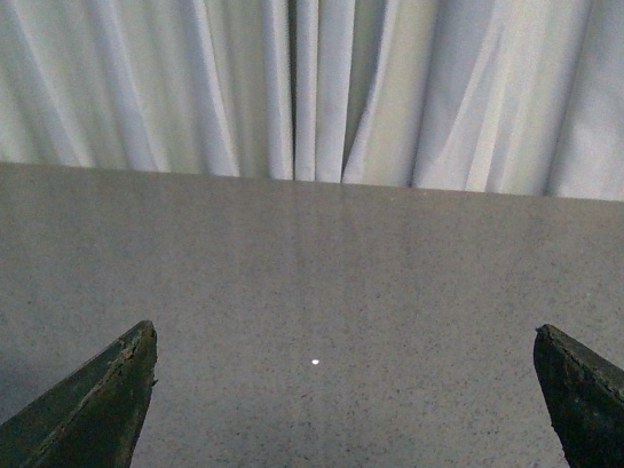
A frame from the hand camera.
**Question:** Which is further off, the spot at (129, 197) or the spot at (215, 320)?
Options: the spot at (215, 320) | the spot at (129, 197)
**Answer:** the spot at (129, 197)

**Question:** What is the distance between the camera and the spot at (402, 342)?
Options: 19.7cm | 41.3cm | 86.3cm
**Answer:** 41.3cm

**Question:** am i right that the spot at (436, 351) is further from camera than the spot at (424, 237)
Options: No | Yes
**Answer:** No

